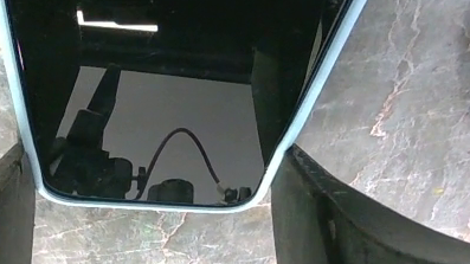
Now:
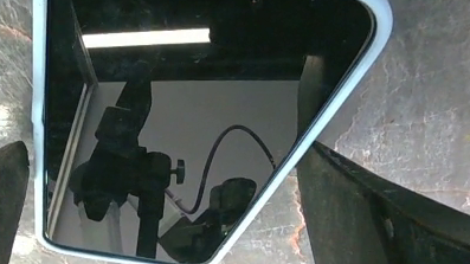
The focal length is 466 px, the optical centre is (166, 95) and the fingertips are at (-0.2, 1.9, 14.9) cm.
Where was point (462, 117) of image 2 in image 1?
[435, 176]
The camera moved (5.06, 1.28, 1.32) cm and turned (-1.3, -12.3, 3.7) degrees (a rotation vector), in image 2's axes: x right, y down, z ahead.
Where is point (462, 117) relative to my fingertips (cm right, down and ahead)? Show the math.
Same point in image 1: (435, 176)
Lens distortion: small
Without the rotation = (435, 176) rotated by (1.3, 12.3, -3.7) degrees = (594, 154)
Parallax in x = 594 - 462 = 132 px
Pixels from centre = 594 - 166 = 428 px
Depth = (focal length * move right - pixels from centre * move ahead) / parallax = (466 * 5.06 - 428 * 1.32) / 132 = (2357.96 - 564.96) / 132 = 1793 / 132 = 13.6 cm
Right of the camera = (x - centre x) * depth / focal length = (462 - 166) * 13.6 / 466 = 8.6 cm
Down from the camera = (y - centre y) * depth / focal length = (117 - 95) * 13.6 / 466 = 0.6 cm
From the fingertips = (right, down, depth) - fingertips = (8.6, 0.6, 13.6) - (-0.2, 1.9, 14.9) = (8.8, -1.3, -1.3) cm
Between the fingers? no
